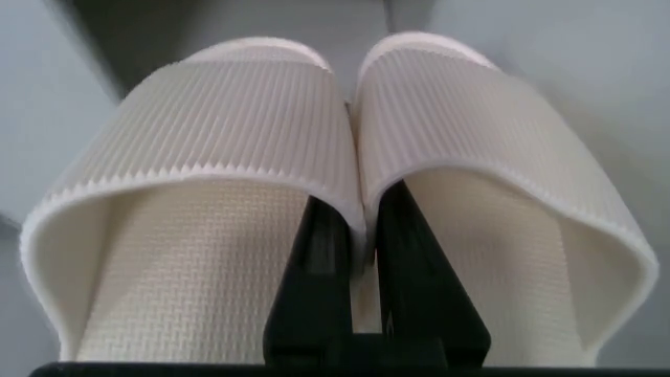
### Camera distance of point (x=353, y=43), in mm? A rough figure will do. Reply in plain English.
Maybe 546 mm.

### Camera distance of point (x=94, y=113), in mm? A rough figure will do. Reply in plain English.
Maybe 325 mm.

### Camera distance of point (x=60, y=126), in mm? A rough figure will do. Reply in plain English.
Maybe 335 mm.

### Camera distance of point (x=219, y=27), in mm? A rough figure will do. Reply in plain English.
Maybe 537 mm.

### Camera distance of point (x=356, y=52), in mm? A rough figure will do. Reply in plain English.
Maybe 544 mm.

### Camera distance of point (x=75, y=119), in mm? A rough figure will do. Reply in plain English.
Maybe 330 mm.

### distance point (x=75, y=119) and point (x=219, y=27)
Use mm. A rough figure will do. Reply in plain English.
Somewhere around 288 mm.

